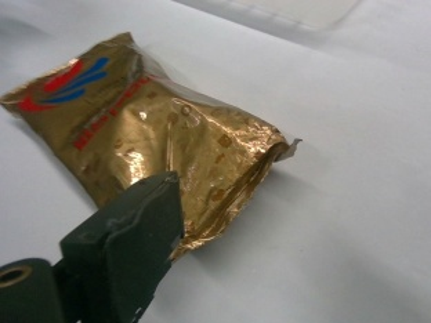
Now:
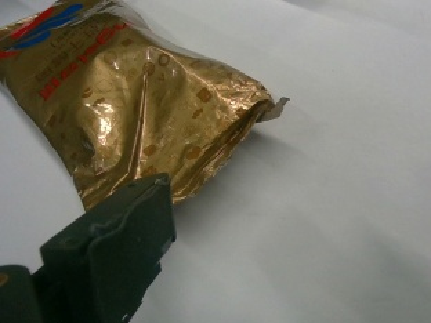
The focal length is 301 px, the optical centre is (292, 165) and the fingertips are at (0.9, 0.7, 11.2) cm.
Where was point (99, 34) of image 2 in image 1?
[127, 88]
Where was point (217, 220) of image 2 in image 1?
[241, 255]
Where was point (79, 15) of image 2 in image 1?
[108, 71]
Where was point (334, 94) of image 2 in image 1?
[342, 130]
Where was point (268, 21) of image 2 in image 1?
[275, 61]
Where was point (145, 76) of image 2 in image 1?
[170, 125]
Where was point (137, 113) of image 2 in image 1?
[164, 161]
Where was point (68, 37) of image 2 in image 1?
[101, 95]
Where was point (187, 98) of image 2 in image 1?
[209, 145]
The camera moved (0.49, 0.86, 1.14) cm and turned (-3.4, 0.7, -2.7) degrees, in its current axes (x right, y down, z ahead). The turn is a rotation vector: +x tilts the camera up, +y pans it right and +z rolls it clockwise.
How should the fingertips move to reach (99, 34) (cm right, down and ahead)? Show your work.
In image 1: (127, 88)
Lens distortion: small
Corrected for the turn = (127, 88) rotated by (3.4, -0.7, 2.7) degrees = (123, 60)
Parallax in y = 60 − 34 = 26 px
Pixels from centre = 60 − 165 = -105 px
Depth = (focal length × move down − pixels from centre × move ahead) / parallax = (301 × 0.86 − (-105) × 1.14) / 26 = (258.86 − (-119.7)) / 26 = 378.56 / 26 = 14.6 cm
Right of the camera = (x − centre x) × depth / focal length = (99 − 292) × 14.6 / 301 = -9.4 cm
Down from the camera = (y − centre y) × depth / focal length = (34 − 165) × 14.6 / 301 = -6.4 cm
From the fingertips = (right, down, depth) − fingertips = (-9.4, -6.4, 14.6) − (0.9, 0.7, 11.2) = (-10.3, -7.1, 3.4) cm
If I closed now, would that point be between the fingertips? no
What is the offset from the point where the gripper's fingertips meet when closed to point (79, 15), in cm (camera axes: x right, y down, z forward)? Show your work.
In image 1: (108, 71)
Lens distortion: small
Corrected for the turn = (108, 71) rotated by (3.4, -0.7, 2.7) degrees = (104, 41)
Parallax in y = 41 − 15 = 26 px
Pixels from centre = 41 − 165 = -124 px
Depth = (focal length × move down − pixels from centre × move ahead) / parallax = (301 × 0.86 − (-124) × 1.14) / 26 = (258.86 − (-141.36)) / 26 = 400.22 / 26 = 15.4 cm
Right of the camera = (x − centre x) × depth / focal length = (79 − 292) × 15.4 / 301 = -10.9 cm
Down from the camera = (y − centre y) × depth / focal length = (15 − 165) × 15.4 / 301 = -7.7 cm
From the fingertips = (right, down, depth) − fingertips = (-10.9, -7.7, 15.4) − (0.9, 0.7, 11.2) = (-11.8, -8.4, 4.2) cm
If I closed now, would that point be between the fingertips? no
